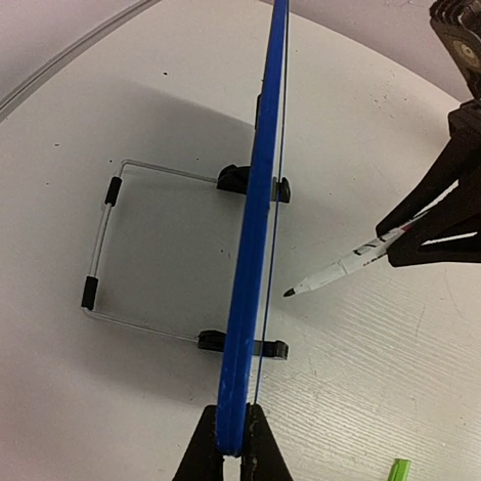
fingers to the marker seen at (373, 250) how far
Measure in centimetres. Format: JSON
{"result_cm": 11.4}

